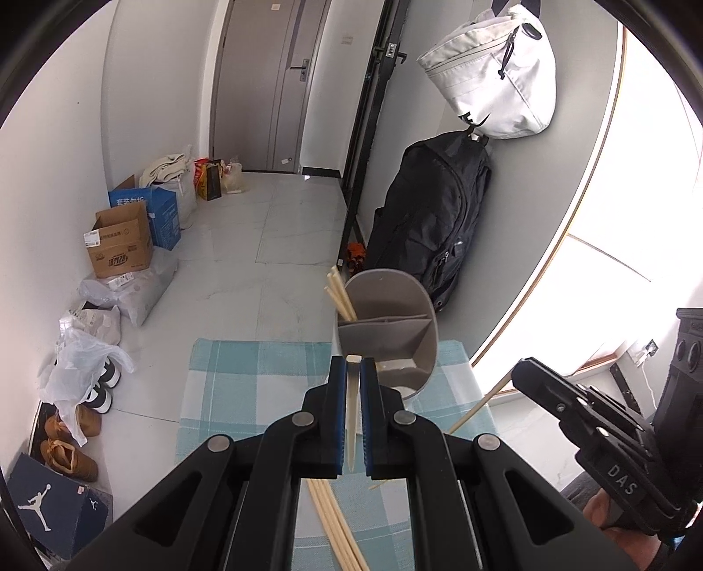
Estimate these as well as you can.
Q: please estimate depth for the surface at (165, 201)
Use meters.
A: Around 0.982 m
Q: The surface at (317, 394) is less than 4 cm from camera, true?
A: No
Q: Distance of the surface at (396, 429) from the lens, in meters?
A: Around 0.072 m
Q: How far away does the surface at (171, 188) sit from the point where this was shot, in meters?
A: Around 1.060 m
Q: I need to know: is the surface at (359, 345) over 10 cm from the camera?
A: Yes
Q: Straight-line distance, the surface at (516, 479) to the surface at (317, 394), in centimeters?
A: Around 7.2 cm
